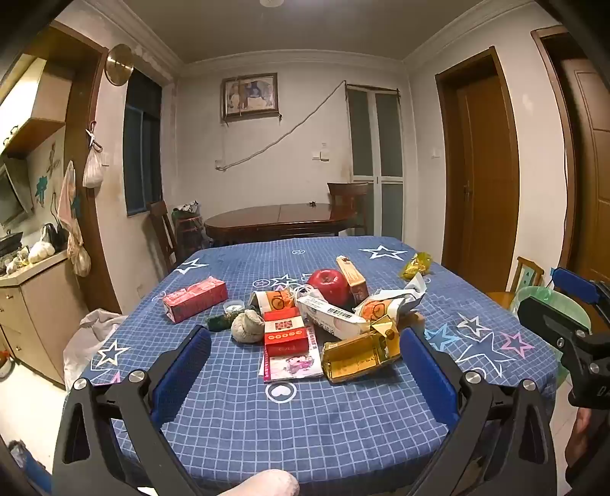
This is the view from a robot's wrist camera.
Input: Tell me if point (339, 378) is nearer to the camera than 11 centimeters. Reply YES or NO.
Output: NO
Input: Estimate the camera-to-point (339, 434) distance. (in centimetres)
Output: 17.5
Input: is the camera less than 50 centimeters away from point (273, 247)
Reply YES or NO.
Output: NO
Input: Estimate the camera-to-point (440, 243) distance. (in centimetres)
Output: 203.1
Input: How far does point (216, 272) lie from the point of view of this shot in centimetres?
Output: 60.5
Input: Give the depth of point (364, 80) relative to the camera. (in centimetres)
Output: 195.1
